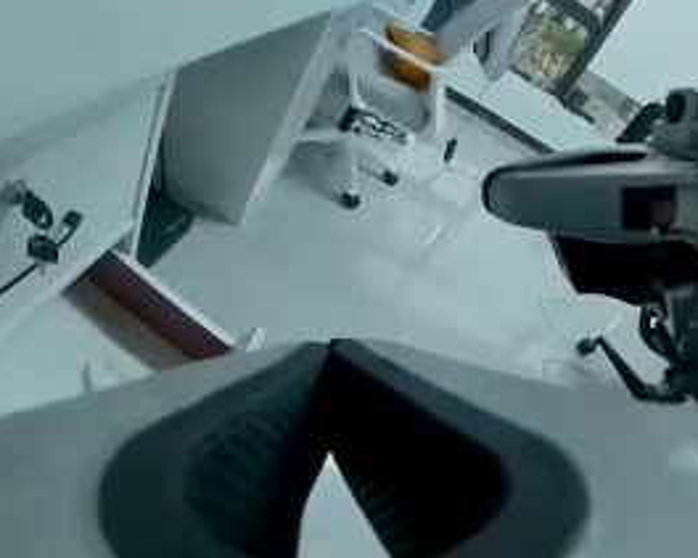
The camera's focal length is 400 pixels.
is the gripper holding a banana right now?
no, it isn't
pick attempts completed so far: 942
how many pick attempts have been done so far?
942 pick attempts have been completed so far.
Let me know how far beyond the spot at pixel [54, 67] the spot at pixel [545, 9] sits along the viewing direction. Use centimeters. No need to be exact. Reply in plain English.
The spot at pixel [545, 9] is 241 centimetres farther back.
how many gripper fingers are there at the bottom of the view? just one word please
two
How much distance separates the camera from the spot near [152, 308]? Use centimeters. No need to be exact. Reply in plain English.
50 centimetres, roughly.
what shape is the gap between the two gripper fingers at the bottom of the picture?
roughly a triangle
